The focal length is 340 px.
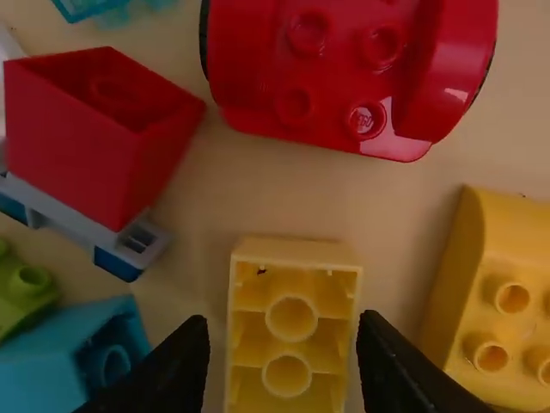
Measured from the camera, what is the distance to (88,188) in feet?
0.259

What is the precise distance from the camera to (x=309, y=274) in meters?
0.087

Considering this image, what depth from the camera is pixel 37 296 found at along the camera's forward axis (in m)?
0.099

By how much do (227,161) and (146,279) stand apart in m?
0.047

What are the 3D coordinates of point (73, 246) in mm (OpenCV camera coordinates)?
(-67, 12, 107)

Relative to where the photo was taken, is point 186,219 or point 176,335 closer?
point 176,335

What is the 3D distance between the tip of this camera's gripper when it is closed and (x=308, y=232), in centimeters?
3.0

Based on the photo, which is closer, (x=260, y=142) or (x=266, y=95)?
(x=266, y=95)

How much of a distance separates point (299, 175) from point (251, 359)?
0.172 feet

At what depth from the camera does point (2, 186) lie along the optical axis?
0.272 feet

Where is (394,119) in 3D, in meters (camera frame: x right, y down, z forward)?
(0.025, -0.020, 0.075)

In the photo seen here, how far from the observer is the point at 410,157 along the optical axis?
80 millimetres

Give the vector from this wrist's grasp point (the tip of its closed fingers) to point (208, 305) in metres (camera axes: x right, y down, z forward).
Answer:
(-0.025, -0.003, 0.015)

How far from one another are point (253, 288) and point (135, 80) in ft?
0.203

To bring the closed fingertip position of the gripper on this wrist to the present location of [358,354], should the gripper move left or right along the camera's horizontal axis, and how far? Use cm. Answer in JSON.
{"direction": "right", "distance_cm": 2.1}

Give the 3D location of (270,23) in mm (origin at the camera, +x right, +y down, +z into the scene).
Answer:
(-2, -37, 67)

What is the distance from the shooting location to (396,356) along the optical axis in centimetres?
6.7

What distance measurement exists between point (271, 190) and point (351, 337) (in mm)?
47

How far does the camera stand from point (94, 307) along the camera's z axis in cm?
10.5

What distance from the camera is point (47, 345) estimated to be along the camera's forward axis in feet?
0.278

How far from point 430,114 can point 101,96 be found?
0.073m

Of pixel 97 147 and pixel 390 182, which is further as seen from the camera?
pixel 390 182

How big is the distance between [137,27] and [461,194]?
10.4 cm

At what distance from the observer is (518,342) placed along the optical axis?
0.278 feet
